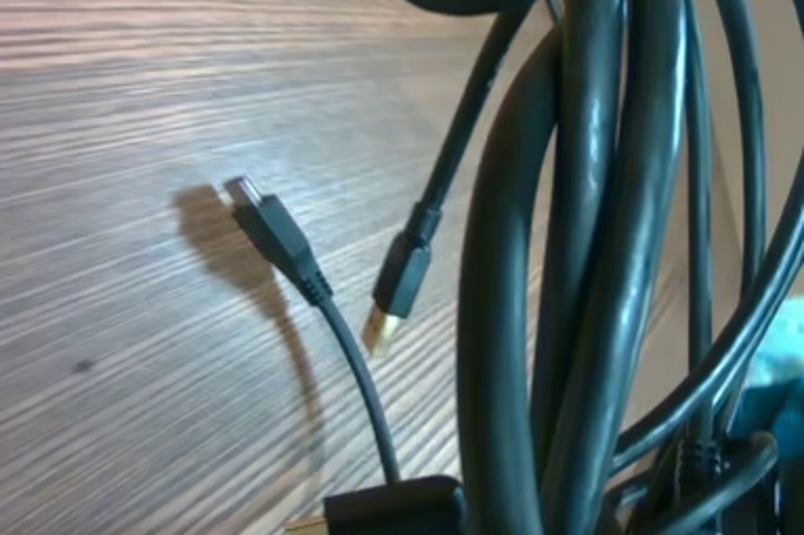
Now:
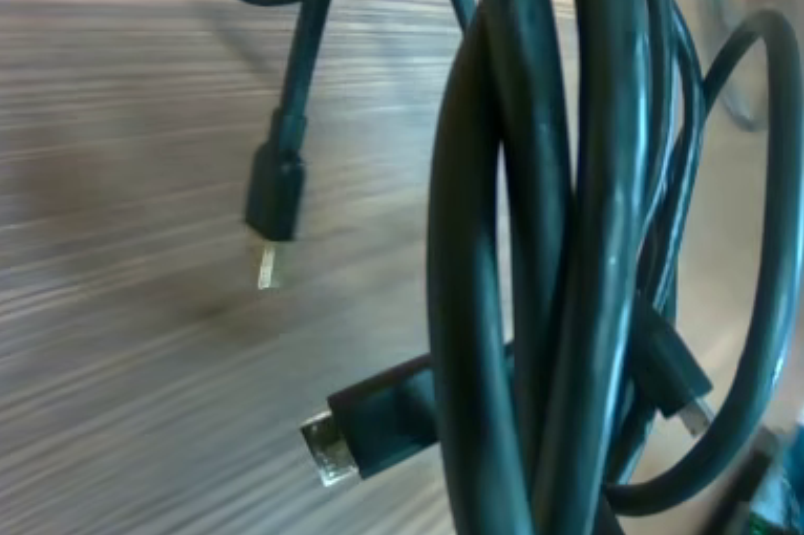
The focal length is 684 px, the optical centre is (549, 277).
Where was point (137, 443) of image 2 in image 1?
[19, 508]
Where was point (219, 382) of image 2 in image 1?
[99, 435]
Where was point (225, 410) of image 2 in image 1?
[111, 460]
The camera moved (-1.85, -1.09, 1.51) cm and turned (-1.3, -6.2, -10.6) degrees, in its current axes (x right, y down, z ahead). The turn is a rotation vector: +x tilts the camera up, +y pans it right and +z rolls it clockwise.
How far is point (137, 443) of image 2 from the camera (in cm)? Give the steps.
Same point in image 1: (19, 508)
Lens distortion: too large to triangulate
Depth ≈ 16.3 cm
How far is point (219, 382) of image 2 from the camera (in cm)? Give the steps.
Same point in image 1: (99, 435)
Lens distortion: small
With the camera's turn undone = (99, 435) rotated by (1.3, 6.2, 10.6) degrees = (181, 336)
Parallax in y = 336 - 382 = -46 px
Pixels from centre = 336 - 277 = 59 px
Depth = (focal length · move down - pixels from centre · move ahead) / parallax = (684 · (-1.09) - 59 · 1.51) / (-46) = (-745.56 - 89.09) / (-46) = -834.65 / (-46) = 18.1 cm
